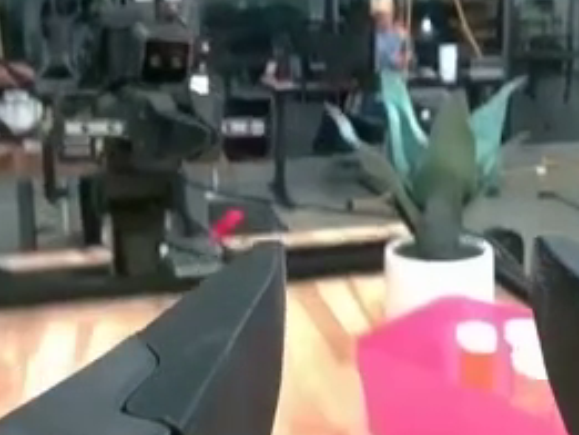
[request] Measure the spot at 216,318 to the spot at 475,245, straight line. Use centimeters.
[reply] about 59.3 cm
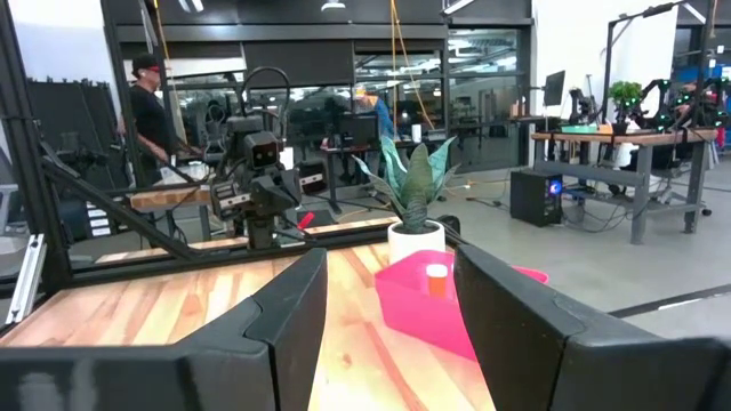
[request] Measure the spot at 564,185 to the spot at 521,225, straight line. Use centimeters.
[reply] about 59.5 cm
